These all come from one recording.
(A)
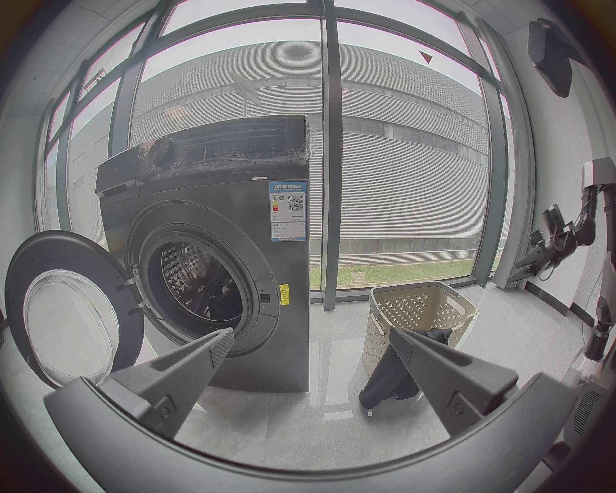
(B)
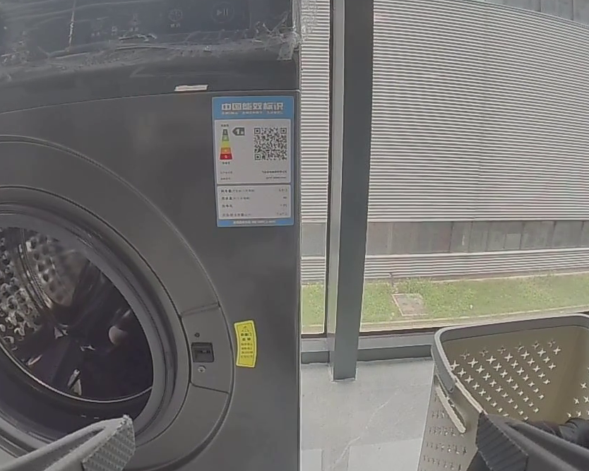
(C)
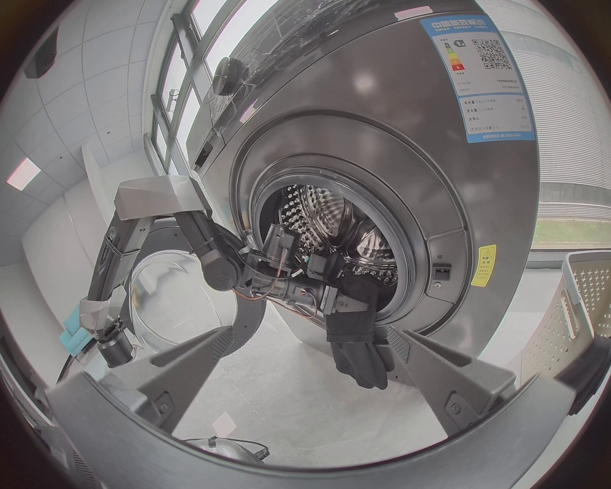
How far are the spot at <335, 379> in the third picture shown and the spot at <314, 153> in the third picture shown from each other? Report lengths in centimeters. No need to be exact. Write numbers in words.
sixty-five centimetres
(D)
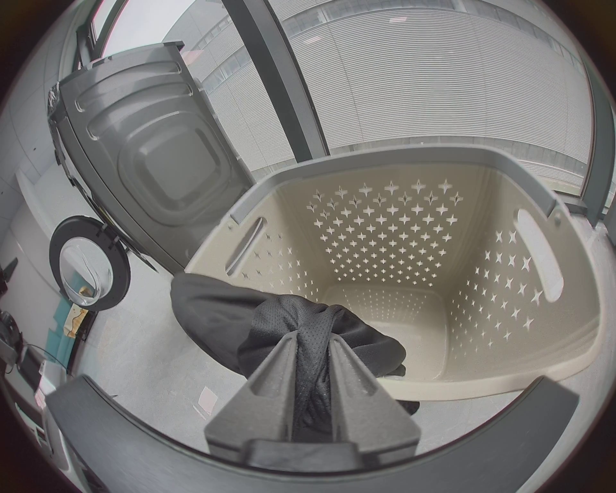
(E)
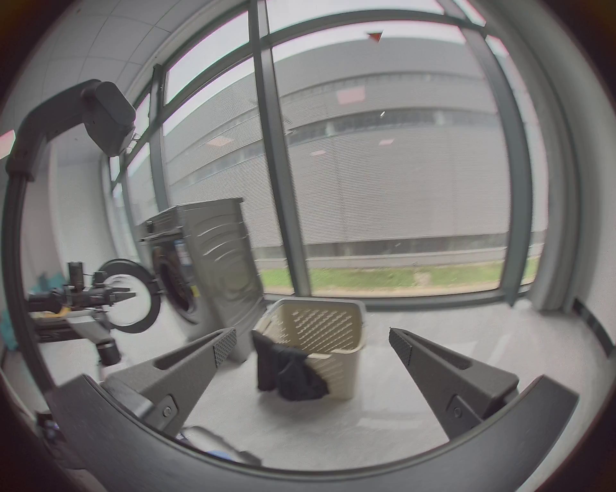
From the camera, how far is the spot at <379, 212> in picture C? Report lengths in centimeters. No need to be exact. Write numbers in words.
seventeen centimetres
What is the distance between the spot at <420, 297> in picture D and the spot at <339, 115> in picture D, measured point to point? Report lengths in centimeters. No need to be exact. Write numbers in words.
sixty-six centimetres
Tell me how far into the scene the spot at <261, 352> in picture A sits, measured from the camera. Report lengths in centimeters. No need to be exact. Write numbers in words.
forty-one centimetres
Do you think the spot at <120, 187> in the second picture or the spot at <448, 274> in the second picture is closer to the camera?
the spot at <120, 187> in the second picture
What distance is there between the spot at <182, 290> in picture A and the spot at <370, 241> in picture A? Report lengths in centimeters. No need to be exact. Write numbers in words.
one hundred two centimetres
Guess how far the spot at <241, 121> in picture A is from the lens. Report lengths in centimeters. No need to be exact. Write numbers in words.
twenty-five centimetres
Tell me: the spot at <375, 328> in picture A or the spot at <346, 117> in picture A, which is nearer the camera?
the spot at <375, 328> in picture A
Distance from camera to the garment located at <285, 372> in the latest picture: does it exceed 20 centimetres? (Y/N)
Y
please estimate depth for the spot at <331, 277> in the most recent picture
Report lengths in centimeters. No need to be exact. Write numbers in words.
one hundred fourteen centimetres
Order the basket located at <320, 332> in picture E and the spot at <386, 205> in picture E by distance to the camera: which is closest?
the basket located at <320, 332> in picture E
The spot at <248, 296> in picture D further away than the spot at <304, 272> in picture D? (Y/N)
N
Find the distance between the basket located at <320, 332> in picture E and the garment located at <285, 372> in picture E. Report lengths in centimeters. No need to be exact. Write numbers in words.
thirty-two centimetres
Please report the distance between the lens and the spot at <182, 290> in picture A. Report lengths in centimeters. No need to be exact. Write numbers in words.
forty-seven centimetres
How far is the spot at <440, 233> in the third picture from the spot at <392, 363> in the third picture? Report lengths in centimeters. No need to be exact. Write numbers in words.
thirty-six centimetres
